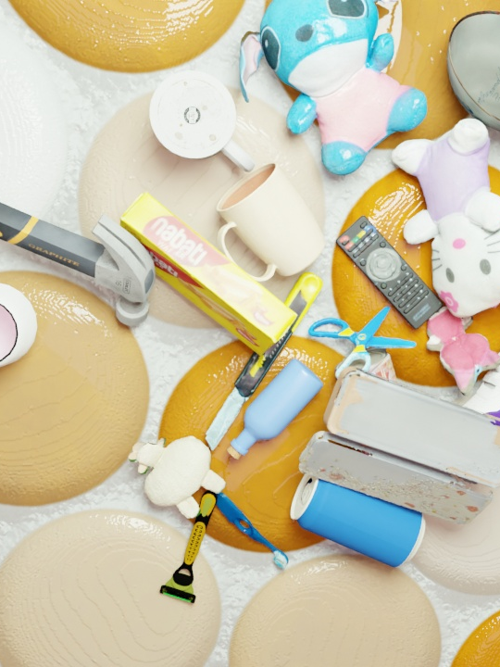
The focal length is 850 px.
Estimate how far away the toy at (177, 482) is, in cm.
96.6
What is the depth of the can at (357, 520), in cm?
99.8
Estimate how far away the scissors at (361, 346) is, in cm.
95.5
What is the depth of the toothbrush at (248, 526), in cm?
101.2
